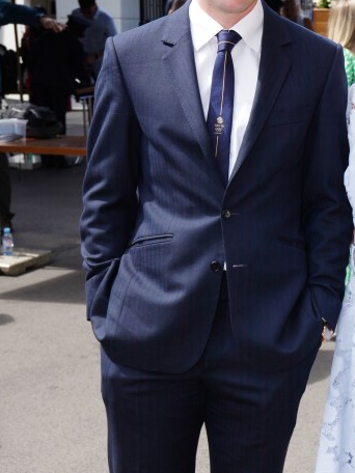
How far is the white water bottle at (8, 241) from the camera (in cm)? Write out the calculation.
Edge pixels: (7, 226), (7, 256)
Physical span ≈ 22.8 cm
Span in pixels = 256 - 226 = 30 px
Focal length ≈ 1100 px
Distance = focal length · physical span / span in pixels = 1100 · 22.8 / 30 = 836.0 cm
